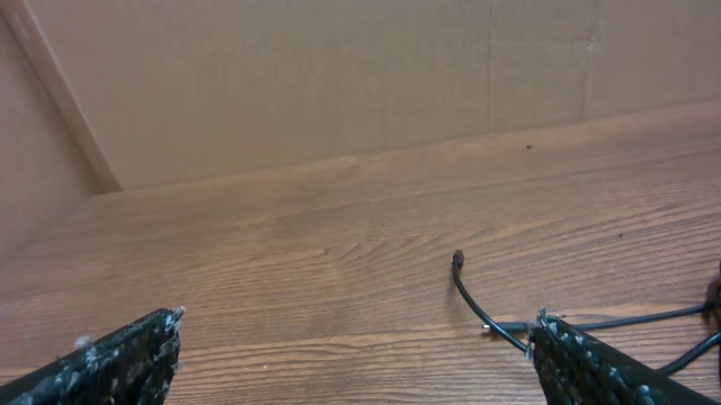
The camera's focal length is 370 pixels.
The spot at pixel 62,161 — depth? 62.4 cm
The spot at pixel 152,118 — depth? 60.4 cm
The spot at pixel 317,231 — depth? 44.1 cm
